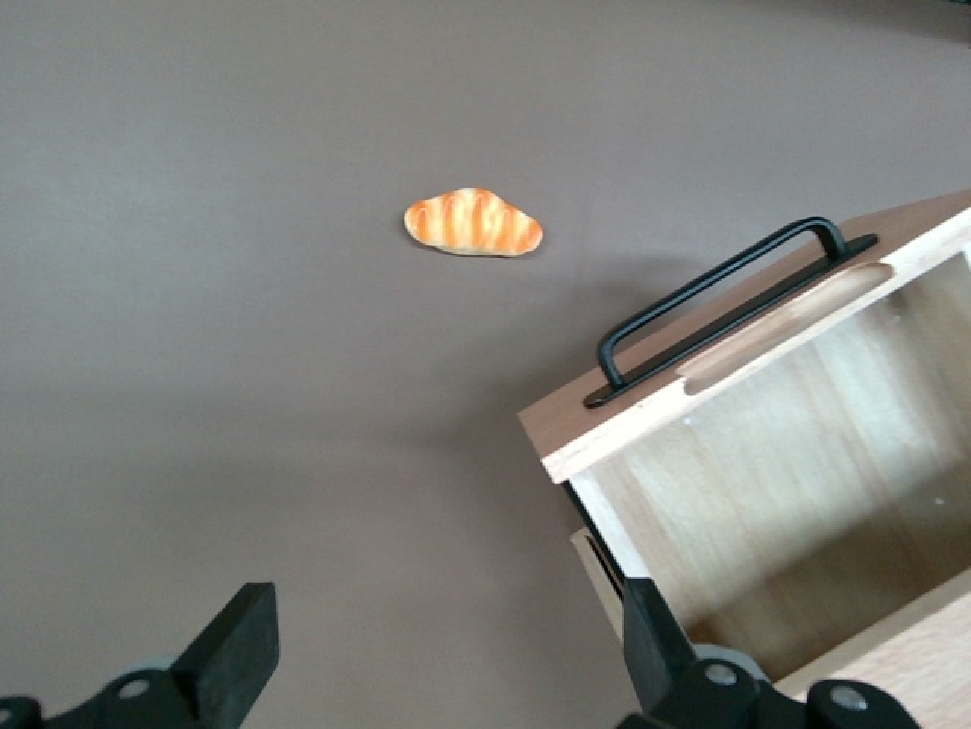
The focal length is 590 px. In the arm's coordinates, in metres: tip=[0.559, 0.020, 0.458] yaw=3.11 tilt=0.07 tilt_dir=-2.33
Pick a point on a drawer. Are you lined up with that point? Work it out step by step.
Drawer: at (789, 441)
Going straight down, the gripper lands at: (455, 373)
Offset right in the picture ≈ 0.240 m
Offset up in the picture ≈ -0.027 m
Picture right, in the arm's axes = (cos(yaw), sin(yaw)) = (cos(3.11), sin(3.11)) = (-1.000, 0.032)
Picture up, in the arm's axes = (-sin(yaw), cos(yaw)) = (-0.032, -1.000)
Move = offset right × picture right + offset up × picture up = 0.240 × (-1.000, 0.032) + (-0.027) × (-0.032, -1.000) = (-0.239, 0.035) m
Target = tip + move = (0.559, 0.020) + (-0.239, 0.035) = (0.320, 0.055) m
Length of the move = √((-0.239)² + 0.035²) = 0.242 m
Lined up (within 0.02 m)? 0.242 ≥ 0.02, so no
